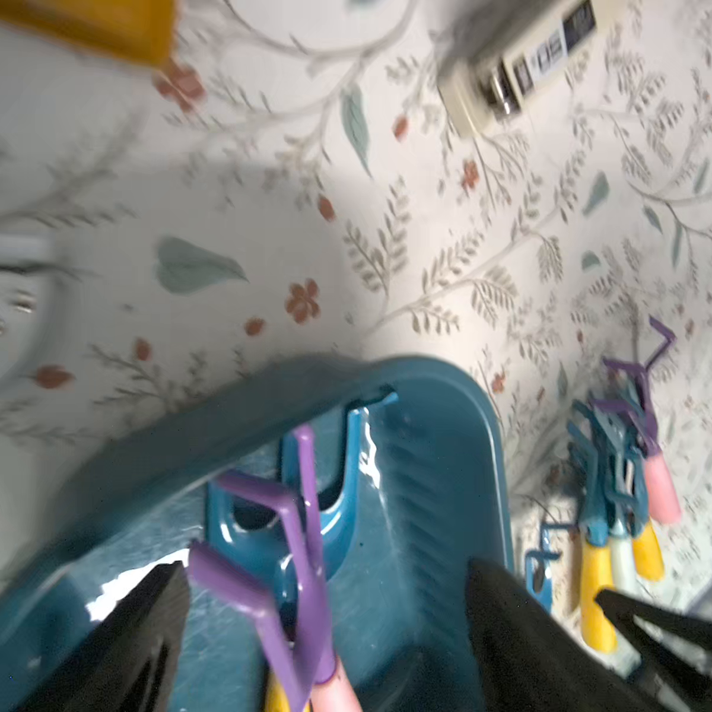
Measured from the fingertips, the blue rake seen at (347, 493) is 0.09 m away.
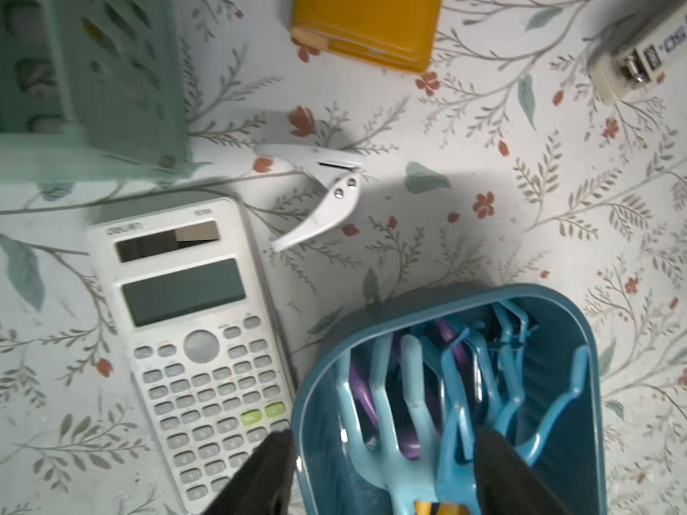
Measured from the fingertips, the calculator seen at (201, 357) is 0.13 m away.
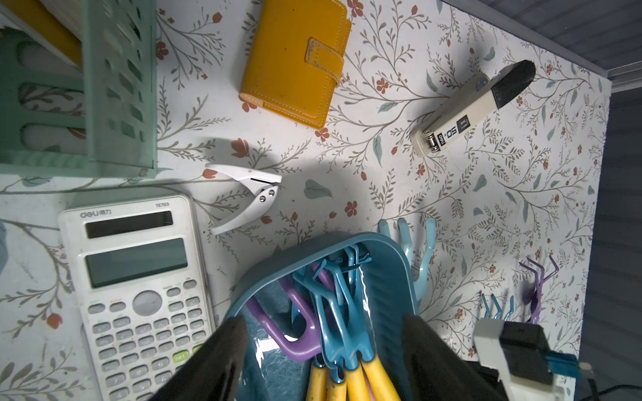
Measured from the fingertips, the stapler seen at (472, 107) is 0.26 m away.
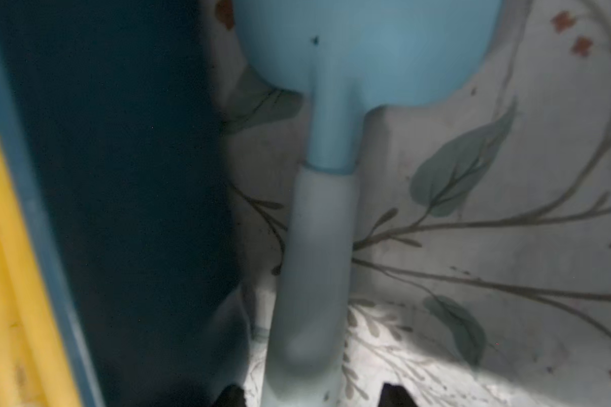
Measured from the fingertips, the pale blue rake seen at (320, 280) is 0.03 m away.
